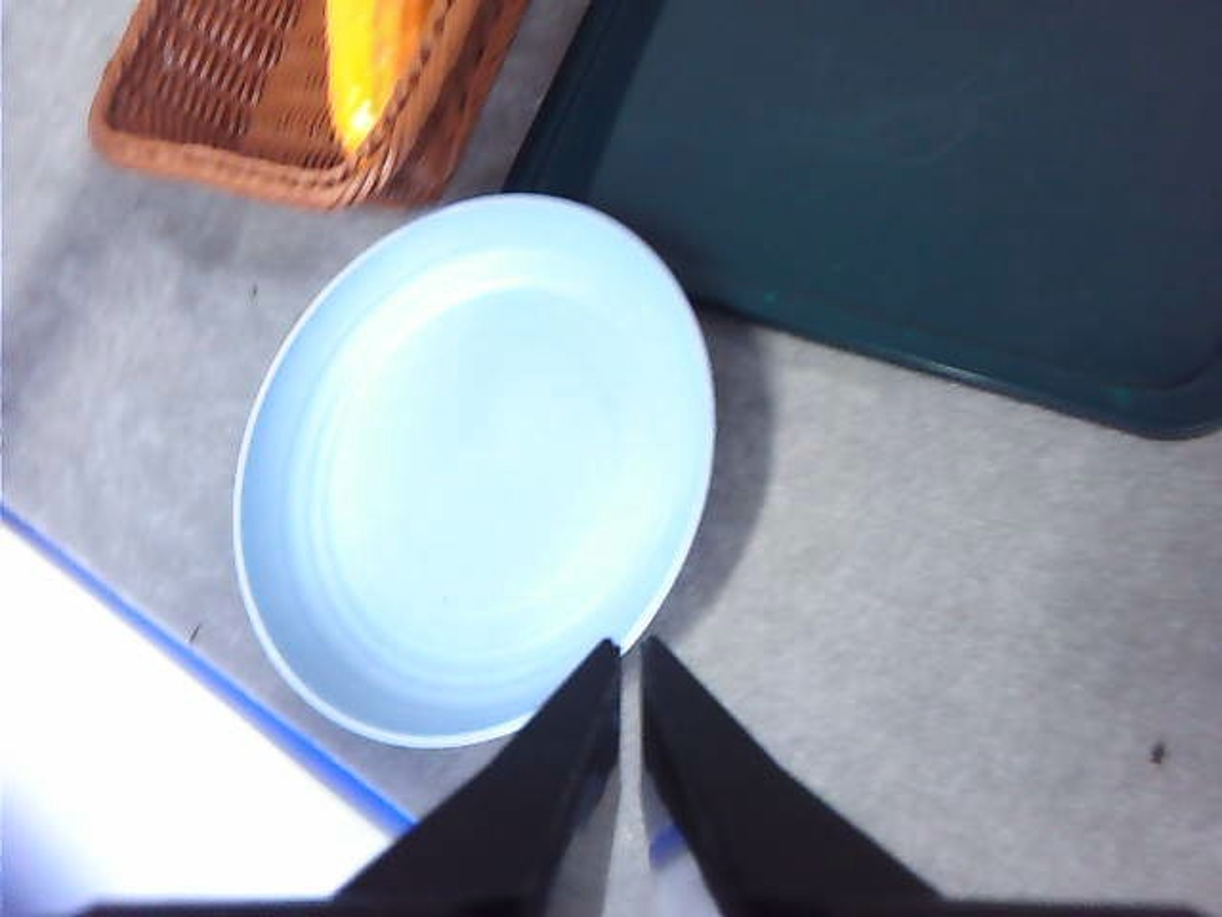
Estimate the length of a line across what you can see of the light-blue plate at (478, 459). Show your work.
Physical size: about 19.4 cm
Opposite edges: (254, 626), (688, 308)
Size in the image = sqrt((688 - 254)^2 + (626 - 308)^2) = 538 px
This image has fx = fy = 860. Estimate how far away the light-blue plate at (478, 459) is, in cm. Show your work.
Distance from the camera = focal length * physical size / size in the image = 860 * 19.4 / 538 = 31.0 cm
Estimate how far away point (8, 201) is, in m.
0.529
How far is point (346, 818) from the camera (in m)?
0.309
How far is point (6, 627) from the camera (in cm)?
41.3
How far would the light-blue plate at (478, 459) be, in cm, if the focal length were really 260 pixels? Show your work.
Distance from the camera = focal length * physical size / size in the image = 260 * 19.4 / 538 = 9.4 cm
